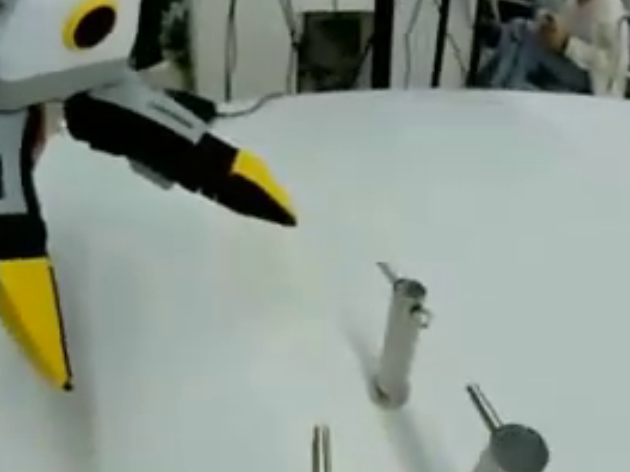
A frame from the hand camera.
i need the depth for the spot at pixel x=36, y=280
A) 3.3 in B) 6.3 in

B

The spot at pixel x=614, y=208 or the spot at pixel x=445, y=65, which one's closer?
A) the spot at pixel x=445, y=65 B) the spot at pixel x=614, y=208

B

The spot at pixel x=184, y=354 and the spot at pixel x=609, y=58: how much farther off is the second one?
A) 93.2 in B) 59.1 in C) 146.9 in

B

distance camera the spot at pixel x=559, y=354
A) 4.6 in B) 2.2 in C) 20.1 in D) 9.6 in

D

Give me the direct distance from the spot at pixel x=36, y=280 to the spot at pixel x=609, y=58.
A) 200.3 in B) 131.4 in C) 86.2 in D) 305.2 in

C

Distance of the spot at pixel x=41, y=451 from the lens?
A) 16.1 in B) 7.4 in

B

